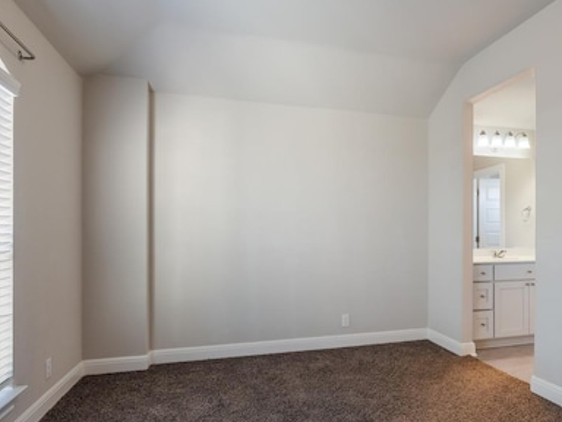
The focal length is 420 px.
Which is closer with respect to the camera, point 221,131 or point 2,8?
point 2,8

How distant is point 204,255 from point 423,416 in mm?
2294

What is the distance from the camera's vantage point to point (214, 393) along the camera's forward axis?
9.84 feet

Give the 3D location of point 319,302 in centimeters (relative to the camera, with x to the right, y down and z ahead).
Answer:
(39, 89, 399)

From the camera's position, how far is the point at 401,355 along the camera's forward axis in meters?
3.60

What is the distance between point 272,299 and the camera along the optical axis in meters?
3.93

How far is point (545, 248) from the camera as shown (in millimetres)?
2578

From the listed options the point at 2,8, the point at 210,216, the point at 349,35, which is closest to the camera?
the point at 2,8

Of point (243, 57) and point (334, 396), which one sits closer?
point (334, 396)

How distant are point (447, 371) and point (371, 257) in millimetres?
1337

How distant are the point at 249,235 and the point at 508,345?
2.82m

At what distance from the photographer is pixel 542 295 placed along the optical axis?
2.59 metres

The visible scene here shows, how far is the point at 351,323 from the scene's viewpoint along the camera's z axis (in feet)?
13.2

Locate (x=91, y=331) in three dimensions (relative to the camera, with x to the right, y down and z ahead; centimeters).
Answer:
(-147, 97, 359)

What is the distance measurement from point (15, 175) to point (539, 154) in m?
3.18

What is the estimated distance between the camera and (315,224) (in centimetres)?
403

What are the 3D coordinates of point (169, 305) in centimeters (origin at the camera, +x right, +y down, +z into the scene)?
(-93, 83, 380)

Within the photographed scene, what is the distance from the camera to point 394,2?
2.77m

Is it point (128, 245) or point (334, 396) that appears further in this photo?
point (128, 245)

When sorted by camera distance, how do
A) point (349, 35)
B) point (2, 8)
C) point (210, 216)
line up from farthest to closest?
point (210, 216), point (349, 35), point (2, 8)

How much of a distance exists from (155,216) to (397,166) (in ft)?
7.59

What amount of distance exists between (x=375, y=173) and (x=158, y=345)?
99.7 inches

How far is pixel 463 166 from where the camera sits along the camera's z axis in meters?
3.53
